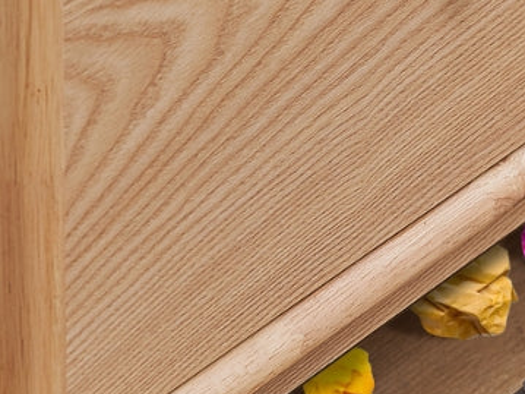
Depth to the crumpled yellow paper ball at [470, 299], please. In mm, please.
1452 mm

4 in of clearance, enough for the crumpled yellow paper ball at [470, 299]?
Yes

